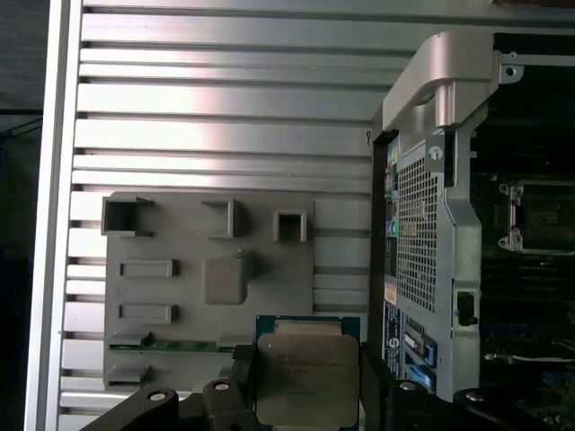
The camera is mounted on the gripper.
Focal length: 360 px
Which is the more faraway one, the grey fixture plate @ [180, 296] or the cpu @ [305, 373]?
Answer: The grey fixture plate.
